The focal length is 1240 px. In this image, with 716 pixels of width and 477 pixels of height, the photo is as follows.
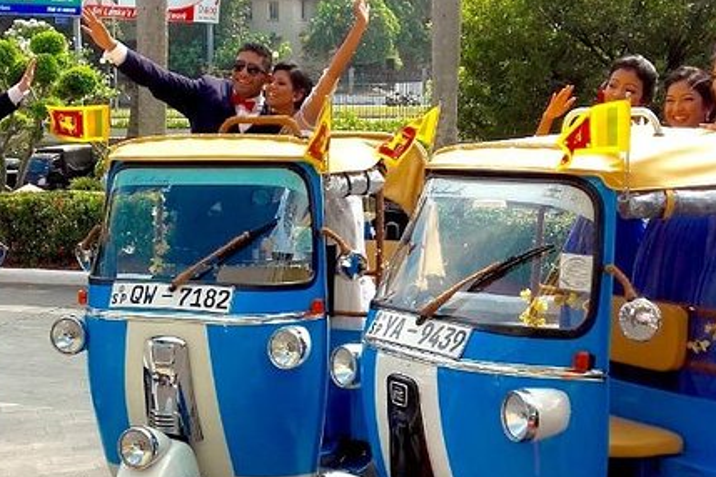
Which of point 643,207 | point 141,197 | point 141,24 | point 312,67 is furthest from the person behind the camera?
point 312,67

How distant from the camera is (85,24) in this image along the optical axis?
6.71m

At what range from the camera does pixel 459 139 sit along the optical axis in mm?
13903

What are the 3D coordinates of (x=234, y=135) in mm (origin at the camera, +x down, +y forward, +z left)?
(-480, 5777, 578)

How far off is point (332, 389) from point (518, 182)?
2.11 meters

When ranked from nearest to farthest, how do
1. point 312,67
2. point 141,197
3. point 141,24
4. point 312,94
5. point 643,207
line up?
point 643,207
point 141,197
point 312,94
point 141,24
point 312,67

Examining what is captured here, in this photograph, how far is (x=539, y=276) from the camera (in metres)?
4.47

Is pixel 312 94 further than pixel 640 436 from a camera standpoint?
Yes

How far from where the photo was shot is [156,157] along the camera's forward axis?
561 cm

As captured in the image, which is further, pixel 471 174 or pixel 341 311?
pixel 341 311

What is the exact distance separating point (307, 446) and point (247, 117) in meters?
1.68

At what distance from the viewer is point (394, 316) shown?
4.73 metres

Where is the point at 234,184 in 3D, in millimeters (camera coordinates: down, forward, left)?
(-247, 5625, 563)

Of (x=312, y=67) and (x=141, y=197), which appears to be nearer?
(x=141, y=197)

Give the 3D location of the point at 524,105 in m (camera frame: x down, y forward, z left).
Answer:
(-1.44, 13.57, -1.81)

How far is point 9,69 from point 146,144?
40.5 feet

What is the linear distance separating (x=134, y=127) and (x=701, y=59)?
6262 mm

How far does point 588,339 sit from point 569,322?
9 centimetres

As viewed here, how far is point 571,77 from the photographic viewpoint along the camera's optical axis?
13.7m

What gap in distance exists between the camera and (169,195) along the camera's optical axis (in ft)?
19.0

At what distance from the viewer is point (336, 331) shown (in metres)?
6.16

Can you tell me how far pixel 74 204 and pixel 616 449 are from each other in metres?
10.7

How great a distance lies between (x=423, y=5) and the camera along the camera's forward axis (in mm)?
74286
